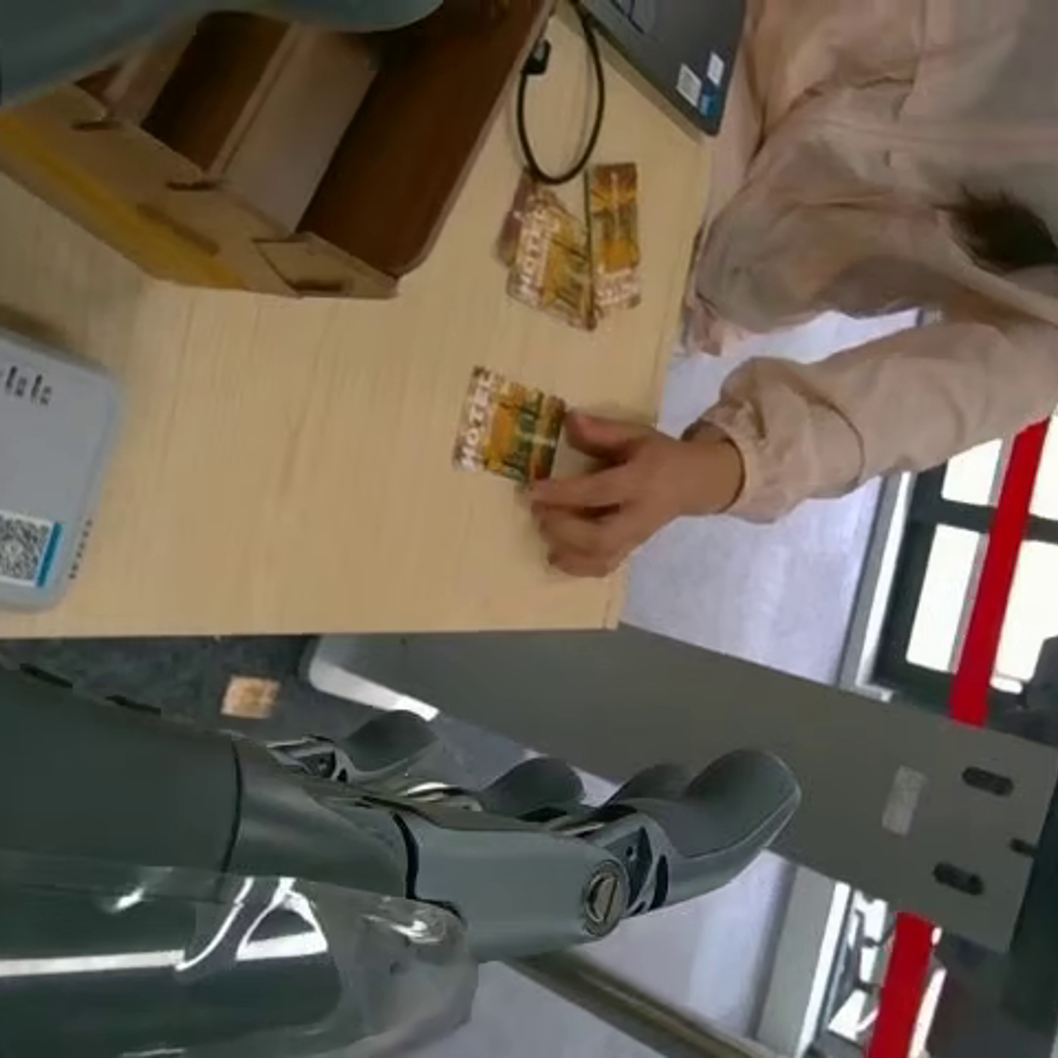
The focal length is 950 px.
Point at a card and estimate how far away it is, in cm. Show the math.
Position in the image: (505, 426)
Edge pixels: (500, 478), (528, 387)
Apparent size = √((528 − 500)² + (478 − 387)²) = 95 px
Physical size ≈ 5.4 cm
Depth = focal length × physical size ÷ apparent size = 950 × 5.4 ÷ 95 = 54.0 cm
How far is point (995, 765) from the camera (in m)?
0.929
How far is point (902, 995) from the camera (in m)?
1.135
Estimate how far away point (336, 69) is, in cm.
29.7
